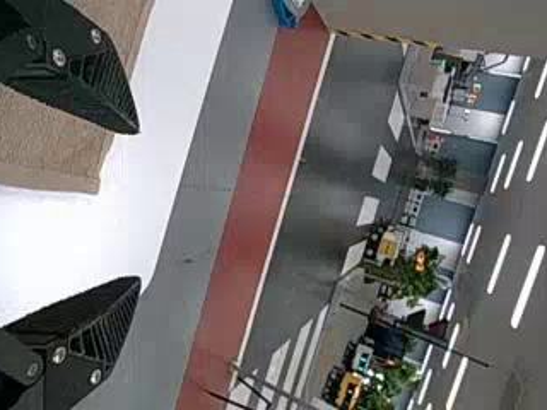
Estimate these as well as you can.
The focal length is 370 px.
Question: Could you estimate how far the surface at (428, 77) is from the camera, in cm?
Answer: 641.9 centimeters

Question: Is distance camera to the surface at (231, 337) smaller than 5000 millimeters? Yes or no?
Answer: Yes

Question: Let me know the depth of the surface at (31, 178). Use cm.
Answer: 28.3 centimeters

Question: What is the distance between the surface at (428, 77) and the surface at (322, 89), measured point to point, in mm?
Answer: 4232 millimeters

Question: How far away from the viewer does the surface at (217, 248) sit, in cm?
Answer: 229.1 centimeters

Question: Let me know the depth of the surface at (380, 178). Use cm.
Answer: 761.1 centimeters

